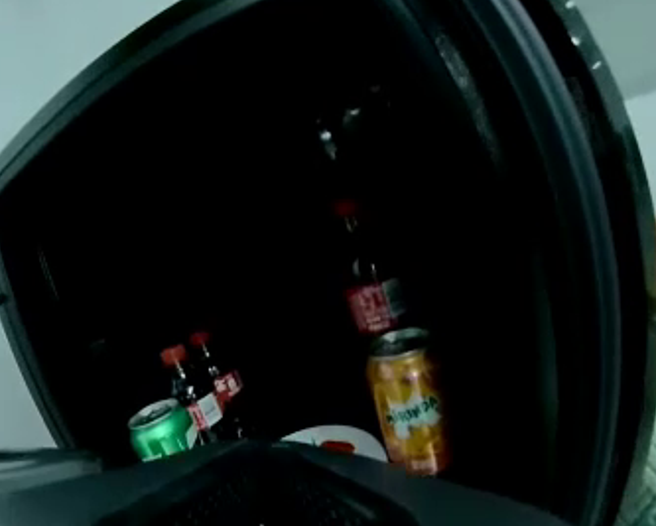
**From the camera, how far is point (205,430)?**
Looks like 26.8cm.

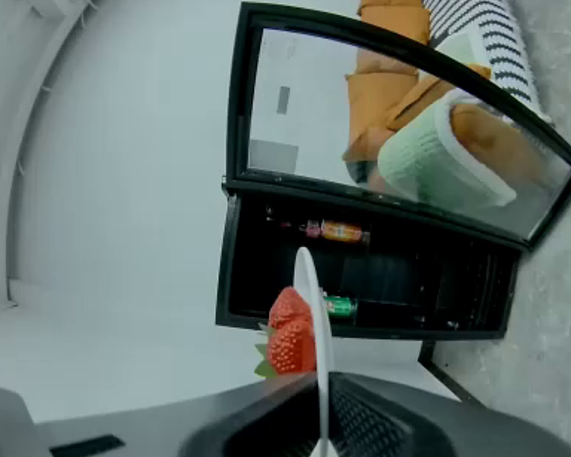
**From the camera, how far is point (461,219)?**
Looks like 52.2cm.

